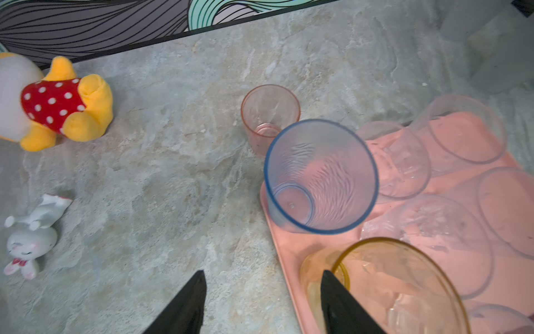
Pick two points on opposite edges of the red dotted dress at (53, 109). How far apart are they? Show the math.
Real span ≈ 6.6 cm
Endpoints: (51, 81), (55, 131)
Span in pixels = sqrt((55 - 51)^2 + (131 - 81)^2) = 50 px
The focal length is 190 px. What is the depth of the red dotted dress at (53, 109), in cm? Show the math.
Distance from the camera = focal length * real span / span in pixels = 190 * 6.6 / 50 = 25.1 cm
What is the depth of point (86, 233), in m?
0.26
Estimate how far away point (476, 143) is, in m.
0.30
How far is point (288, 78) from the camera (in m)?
0.35
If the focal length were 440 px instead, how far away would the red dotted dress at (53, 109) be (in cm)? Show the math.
Distance from the camera = focal length * real span / span in pixels = 440 * 6.6 / 50 = 58.1 cm
